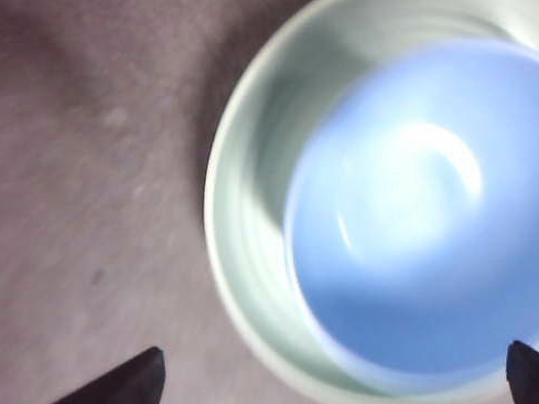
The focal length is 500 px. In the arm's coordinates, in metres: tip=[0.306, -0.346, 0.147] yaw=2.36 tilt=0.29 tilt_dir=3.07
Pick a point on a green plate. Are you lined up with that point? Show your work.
Green plate: pixel (254, 215)
Spot straight below the gripper: (301, 286)
Error right in the picture ≈ -0.015 m
Error up in the picture ≈ 0.023 m
Picture right, in the arm's axes = (cos(yaw), sin(yaw)) = (cos(2.36), sin(2.36)) = (-0.710, 0.704)
Picture up, in the arm's axes = (-sin(yaw), cos(yaw)) = (-0.704, -0.710)
Move = error right × picture right + error up × picture up = -0.015 × (-0.710, 0.704) + 0.023 × (-0.704, -0.710) = (-0.006, -0.027) m
Goal = tip + move = (0.306, -0.346) + (-0.006, -0.027) = (0.300, -0.373) m
Length of the move = √((-0.006)² + (-0.027)²) = 0.028 m
Lined up (within 0.02 m)? 0.028 ≥ 0.02, so no
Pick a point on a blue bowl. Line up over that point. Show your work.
Blue bowl: pixel (450, 204)
Spot straight below the gripper: (301, 286)
Error right in the picture ≈ 0.079 m
Error up in the picture ≈ 0.024 m
Picture right, in the arm's axes = (cos(yaw), sin(yaw)) = (cos(2.36), sin(2.36)) = (-0.710, 0.704)
Picture up, in the arm's axes = (-sin(yaw), cos(yaw)) = (-0.704, -0.710)
Move = error right × picture right + error up × picture up = 0.079 × (-0.710, 0.704) + 0.024 × (-0.704, -0.710) = (-0.073, 0.039) m
Goal = tip + move = (0.306, -0.346) + (-0.073, 0.039) = (0.233, -0.307) m
Length of the move = √((-0.073)² + 0.039²) = 0.083 m
Lined up before the move (within 0.02 m)? 0.083 ≥ 0.02, so no
